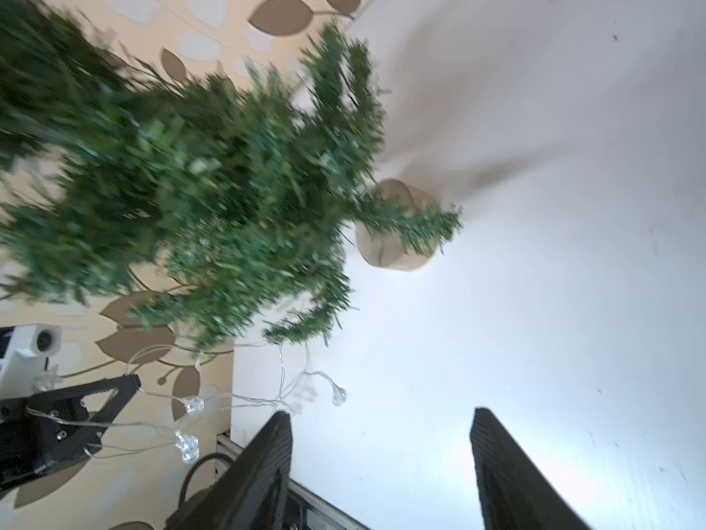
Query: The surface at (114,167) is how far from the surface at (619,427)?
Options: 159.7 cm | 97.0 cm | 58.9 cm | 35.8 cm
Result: 35.8 cm
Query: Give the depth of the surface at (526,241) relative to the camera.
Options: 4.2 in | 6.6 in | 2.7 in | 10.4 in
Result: 10.4 in
